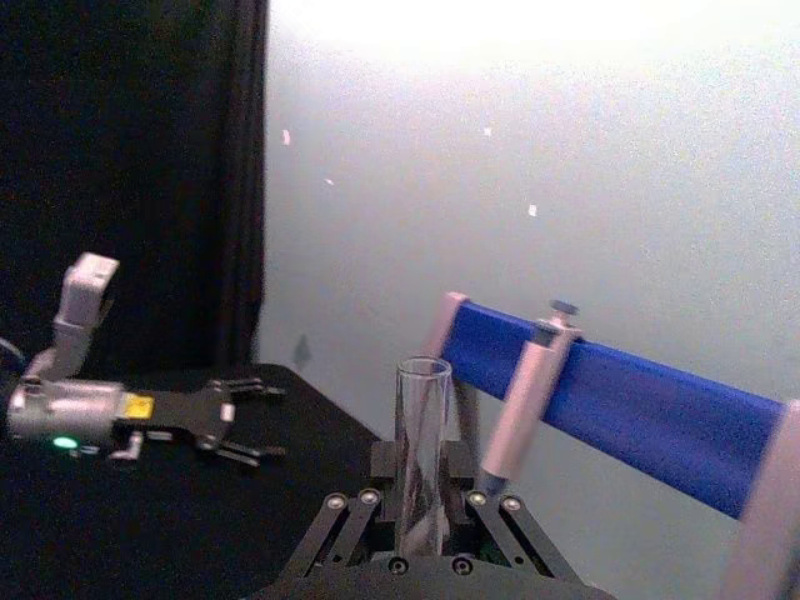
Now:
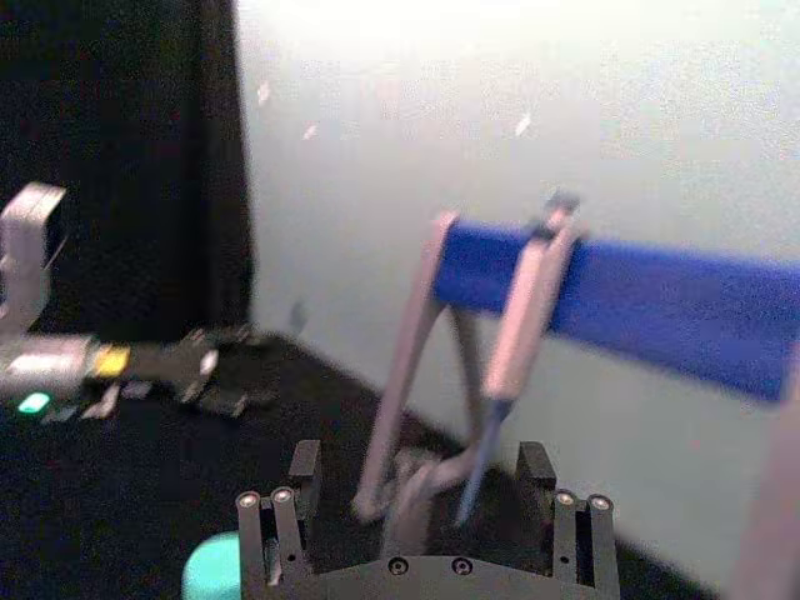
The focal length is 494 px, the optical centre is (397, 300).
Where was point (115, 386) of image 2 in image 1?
[140, 430]
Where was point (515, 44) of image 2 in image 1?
[530, 138]
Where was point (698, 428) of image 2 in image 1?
[677, 514]
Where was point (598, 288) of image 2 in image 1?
[591, 388]
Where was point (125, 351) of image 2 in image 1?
[151, 398]
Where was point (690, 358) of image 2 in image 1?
[669, 466]
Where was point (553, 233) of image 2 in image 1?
[552, 334]
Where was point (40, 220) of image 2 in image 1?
[97, 288]
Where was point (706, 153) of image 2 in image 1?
[696, 265]
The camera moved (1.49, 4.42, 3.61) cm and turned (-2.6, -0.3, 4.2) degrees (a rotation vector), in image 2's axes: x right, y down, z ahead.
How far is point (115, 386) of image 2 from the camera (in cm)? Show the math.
Same point in image 1: (140, 430)
Lens distortion: small
Without the rotation = (140, 430) rotated by (2.6, 0.3, -4.2) degrees = (155, 424)
Shift in x = 155 − 115 = 40 px
Pixels from centre = 155 − 397 = -242 px
Depth = (focal length × move right − pixels from centre × move ahead) ÷ shift = (494 × 1.49 − (-242) × 3.61) ÷ 40 = (736.06 − (-873.62)) ÷ 40 = 1609.68 ÷ 40 = 40.2 cm
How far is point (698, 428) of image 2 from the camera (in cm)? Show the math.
Same point in image 1: (677, 514)
Lens distortion: small
Without the rotation = (677, 514) rotated by (2.6, 0.3, -4.2) degrees = (689, 468)
Shift in y = 468 − 428 = 40 px
Pixels from centre = 468 − 300 = 168 px
Depth = (focal length × move down − pixels from centre × move ahead) ÷ shift = (494 × 4.42 − 168 × 3.61) ÷ 40 = (2183.48 − 606.48) ÷ 40 = 1577 ÷ 40 = 39.4 cm
